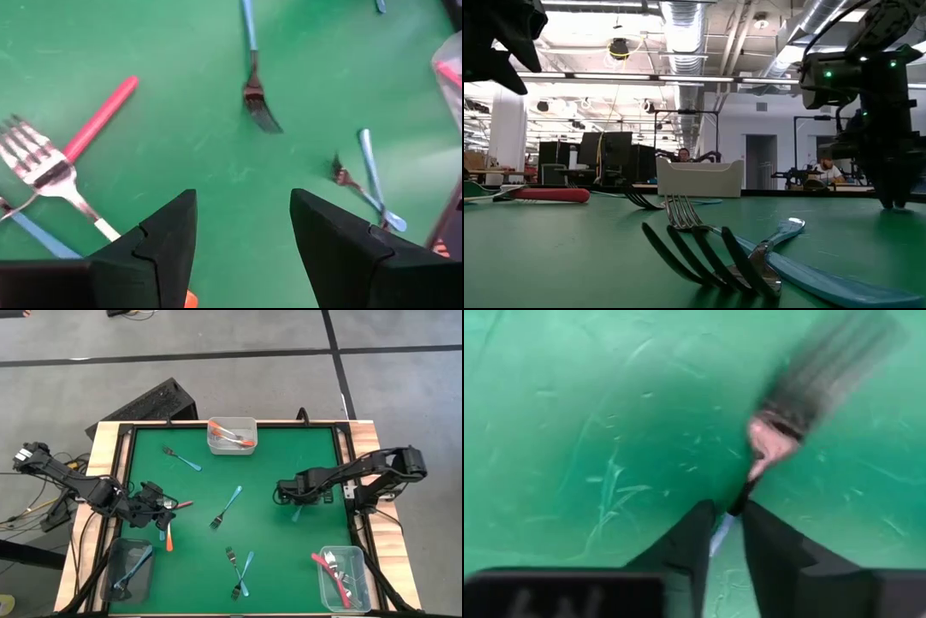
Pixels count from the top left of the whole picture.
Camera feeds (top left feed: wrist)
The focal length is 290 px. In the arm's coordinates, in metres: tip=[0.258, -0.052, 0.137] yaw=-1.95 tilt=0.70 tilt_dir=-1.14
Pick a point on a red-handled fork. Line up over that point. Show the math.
Red-handled fork: pixel (104, 114)
Where the gripper would land: (144, 196)
Offset right in the picture: about -0.034 m
Offset up in the picture: about 0.060 m
Picture right, in the arm's axes = (cos(yaw), sin(yaw)) = (cos(-1.95), sin(-1.95)) = (-0.370, -0.929)
Picture up, in the arm's axes = (-sin(yaw), cos(yaw)) = (0.929, -0.370)
Move = offset right * picture right + offset up * picture up = -0.034 * (-0.370, -0.929) + 0.060 * (0.929, -0.370) = (0.068, 0.009) m
Goal = tip + move = (0.258, -0.052) + (0.068, 0.009) = (0.326, -0.043) m
Length of the move = sqrt(0.068^2 + 0.009^2) = 0.069 m
Already lined up (within 0.02 m)? 0.069 >= 0.02, so no
